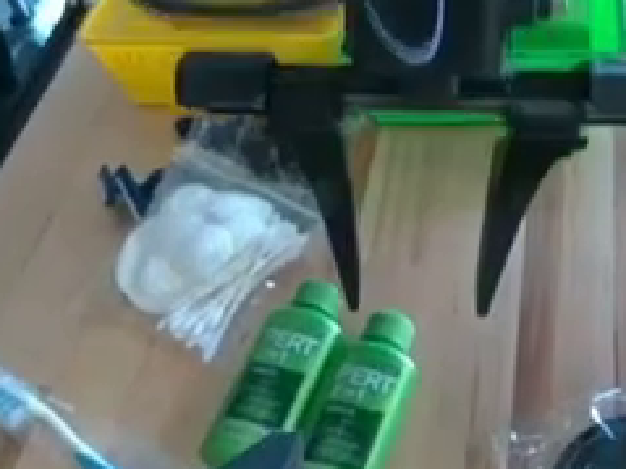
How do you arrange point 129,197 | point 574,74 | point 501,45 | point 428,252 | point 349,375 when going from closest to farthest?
point 501,45
point 574,74
point 349,375
point 428,252
point 129,197

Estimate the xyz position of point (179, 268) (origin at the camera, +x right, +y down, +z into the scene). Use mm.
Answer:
(-63, 17, 419)

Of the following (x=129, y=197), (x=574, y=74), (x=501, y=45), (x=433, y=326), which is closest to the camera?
(x=501, y=45)

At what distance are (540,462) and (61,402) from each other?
8.79 inches

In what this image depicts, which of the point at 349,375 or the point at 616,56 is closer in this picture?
the point at 349,375

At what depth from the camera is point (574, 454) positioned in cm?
33.3

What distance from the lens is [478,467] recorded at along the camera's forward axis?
1.127ft

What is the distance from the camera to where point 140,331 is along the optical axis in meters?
0.43

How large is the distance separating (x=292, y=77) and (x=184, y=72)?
3.9cm

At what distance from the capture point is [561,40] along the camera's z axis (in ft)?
1.67

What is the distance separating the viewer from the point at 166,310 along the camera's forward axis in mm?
417

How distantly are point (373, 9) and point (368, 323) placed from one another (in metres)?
0.17

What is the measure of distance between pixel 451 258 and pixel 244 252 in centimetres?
10.3

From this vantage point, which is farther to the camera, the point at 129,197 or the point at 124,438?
the point at 129,197

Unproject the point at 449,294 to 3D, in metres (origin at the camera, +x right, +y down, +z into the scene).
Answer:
(0.067, 0.029, 0.407)

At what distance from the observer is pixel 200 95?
12.49 inches

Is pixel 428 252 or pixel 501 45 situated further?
pixel 428 252

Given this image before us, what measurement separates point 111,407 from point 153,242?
0.09 meters

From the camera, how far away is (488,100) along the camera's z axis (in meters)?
0.32

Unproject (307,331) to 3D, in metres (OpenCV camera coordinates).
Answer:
(-0.001, 0.044, 0.379)

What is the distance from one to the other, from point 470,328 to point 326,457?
0.328 feet

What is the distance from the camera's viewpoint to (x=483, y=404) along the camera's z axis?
0.36 metres

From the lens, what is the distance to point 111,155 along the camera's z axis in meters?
0.52
